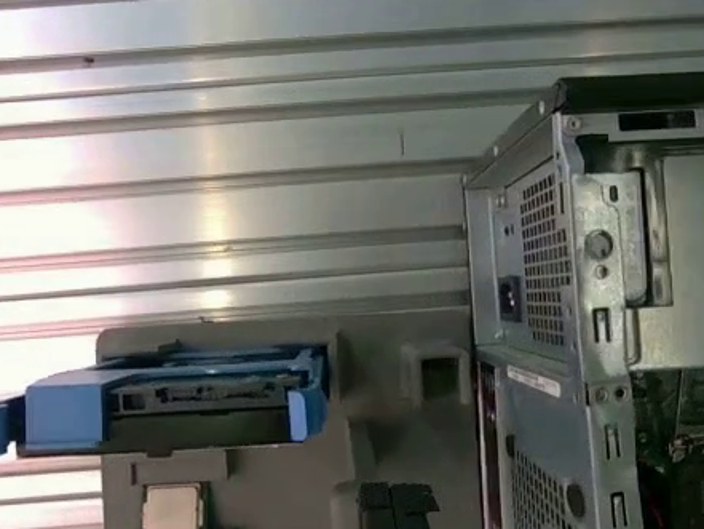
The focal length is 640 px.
Estimate the camera's range to the disk at pixel x=170, y=400. No need to be exact.

About 22 centimetres.

what depth is the table at pixel x=163, y=37 at
No need to be exact.

About 39 centimetres.

i need the depth for the spot at pixel x=146, y=53
No need to be exact.

About 39 centimetres.

Between the spot at pixel x=636, y=365 and the spot at pixel x=240, y=190, which is nearer the lens?

The spot at pixel x=636, y=365.

